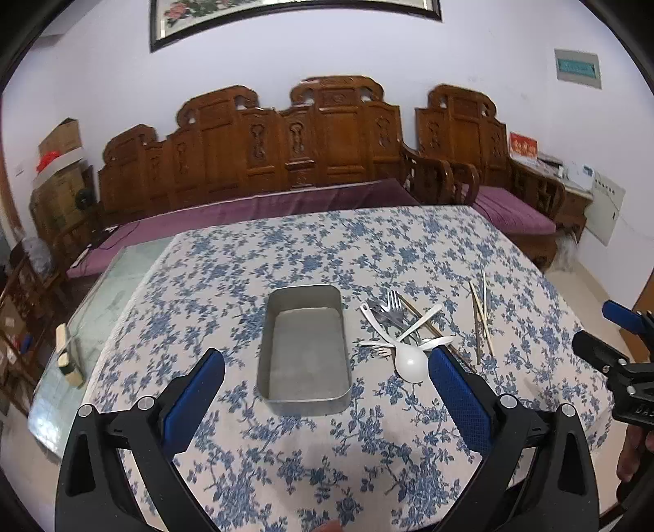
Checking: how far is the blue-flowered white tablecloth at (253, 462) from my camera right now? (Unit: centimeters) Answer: Close to 25.0 cm.
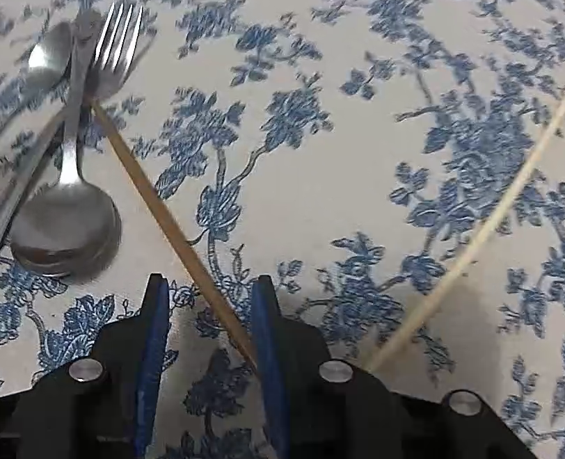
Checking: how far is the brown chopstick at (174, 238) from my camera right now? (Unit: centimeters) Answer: Close to 15.8 cm.
